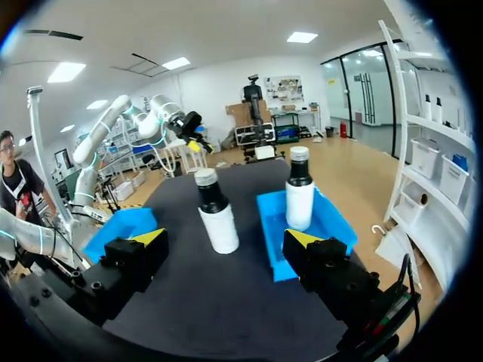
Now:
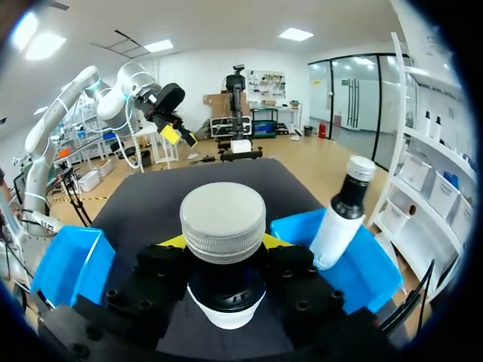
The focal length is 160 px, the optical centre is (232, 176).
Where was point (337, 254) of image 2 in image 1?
[304, 218]
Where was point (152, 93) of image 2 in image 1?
[179, 119]
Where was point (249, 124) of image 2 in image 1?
[272, 130]
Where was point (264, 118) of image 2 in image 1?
[286, 123]
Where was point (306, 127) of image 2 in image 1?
[327, 128]
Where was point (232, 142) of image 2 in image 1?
[256, 149]
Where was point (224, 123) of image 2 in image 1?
[248, 131]
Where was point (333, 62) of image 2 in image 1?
[343, 59]
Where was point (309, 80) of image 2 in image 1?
[324, 80]
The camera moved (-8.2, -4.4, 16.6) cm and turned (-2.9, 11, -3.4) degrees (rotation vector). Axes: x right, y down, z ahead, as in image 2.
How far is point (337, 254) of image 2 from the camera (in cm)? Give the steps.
Match in image 1: (304, 218)
Lens distortion: too large to triangulate
Depth by eye ~ 19.9 cm
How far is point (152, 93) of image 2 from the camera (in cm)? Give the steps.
Match in image 1: (179, 119)
Lens distortion: too large to triangulate
Depth by eye ~ 33.6 cm
